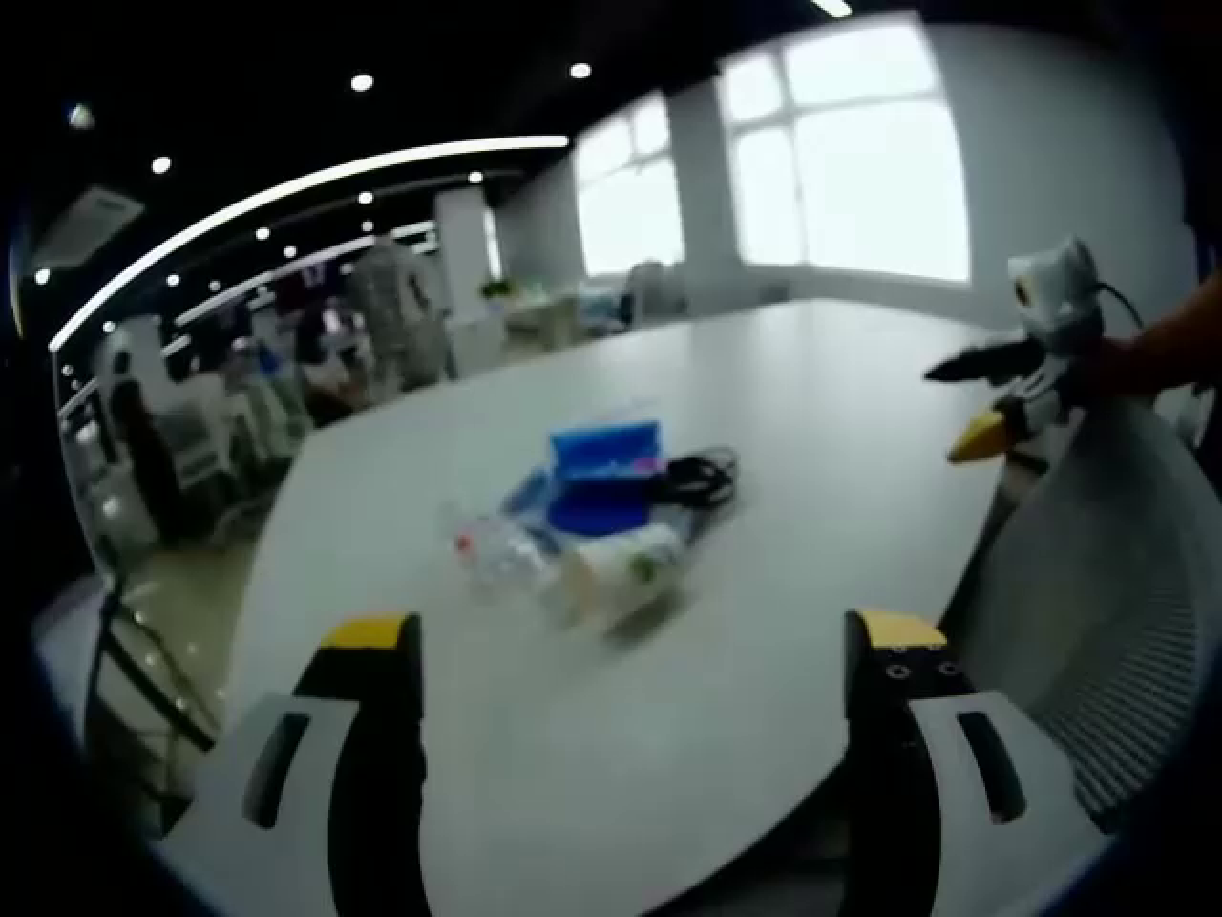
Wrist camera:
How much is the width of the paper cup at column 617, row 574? ~5.8 cm.
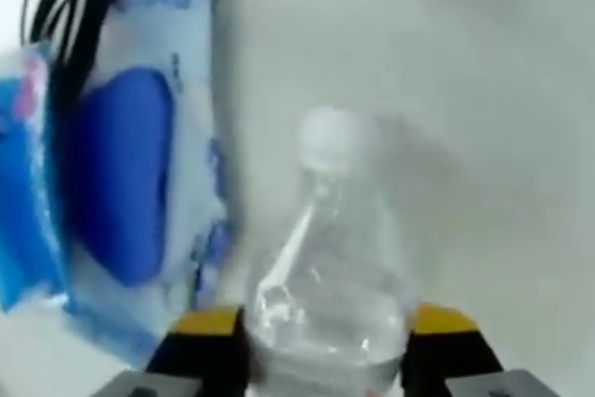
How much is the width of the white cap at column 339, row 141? ~3.1 cm.
